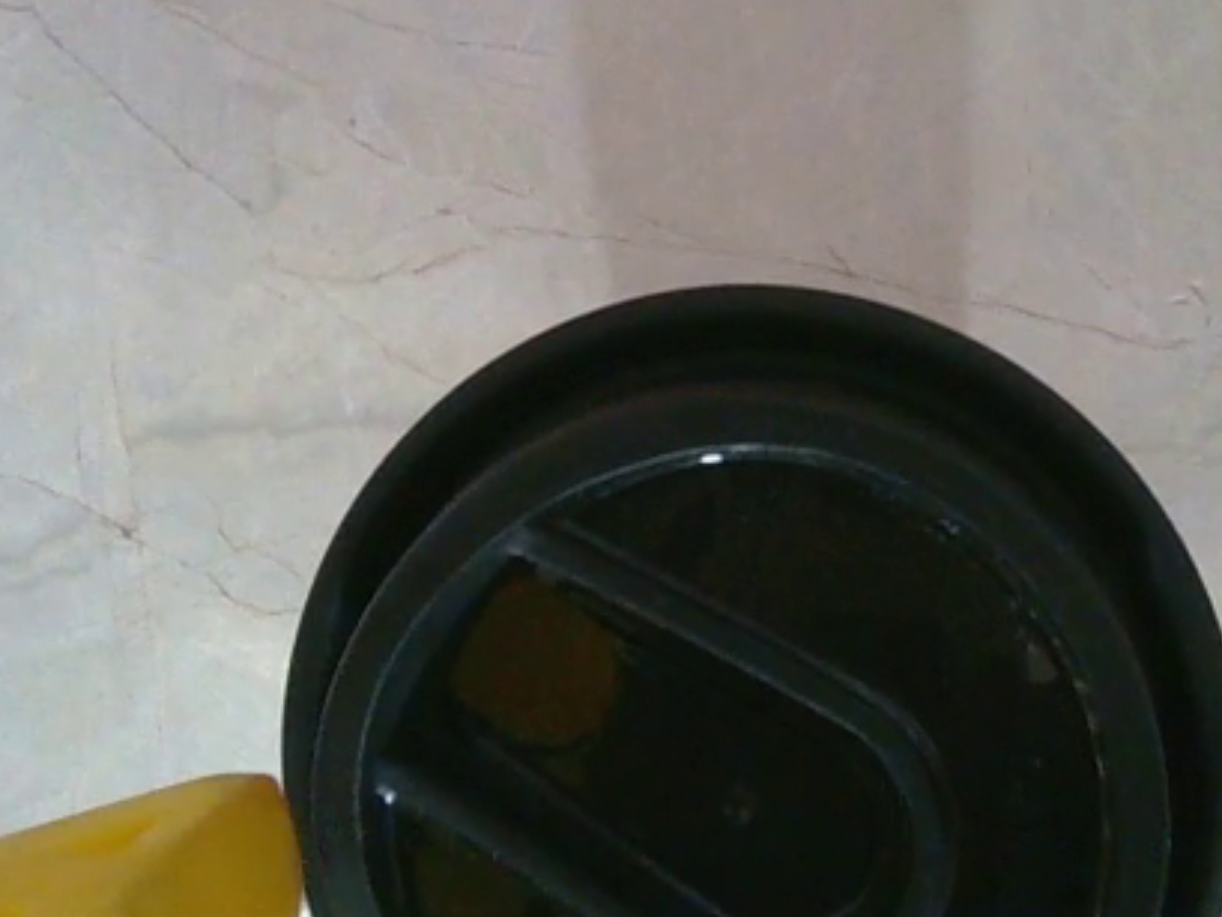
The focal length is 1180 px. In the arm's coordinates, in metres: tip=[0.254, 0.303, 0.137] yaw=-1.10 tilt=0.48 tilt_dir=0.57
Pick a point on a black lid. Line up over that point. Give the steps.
Black lid: at (763, 724)
Spot straight below the gripper: (788, 807)
Error right in the picture ≈ -0.002 m
Error up in the picture ≈ 0.008 m
Picture right, in the arm's axes = (cos(yaw), sin(yaw)) = (cos(-1.10), sin(-1.10)) = (0.454, -0.891)
Picture up, in the arm's axes = (-sin(yaw), cos(yaw)) = (0.891, 0.454)
Move = error right · picture right + error up · picture up = -0.002 · (0.454, -0.891) + 0.008 · (0.891, 0.454) = (0.006, 0.005) m
New position = tip + move = (0.254, 0.303) + (0.006, 0.005) = (0.260, 0.308) m
Length of the move = √(0.006² + 0.005²) = 0.008 m
Already lined up (within 0.02 m)? 0.008 < 0.02, so yes
